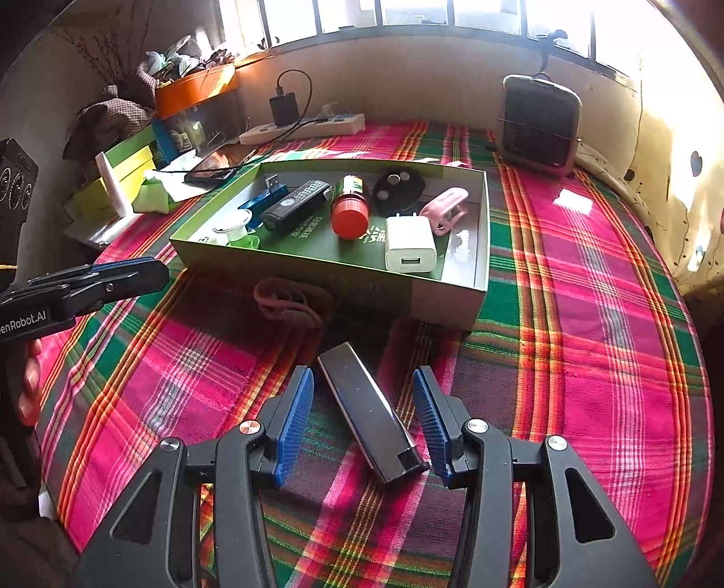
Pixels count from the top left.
| width (the glossy black bar) | 0.8 in. |
| distance camera to the pink clip | 7.6 in. |
| sensor-to-glossy black bar distance | 4.7 in. |
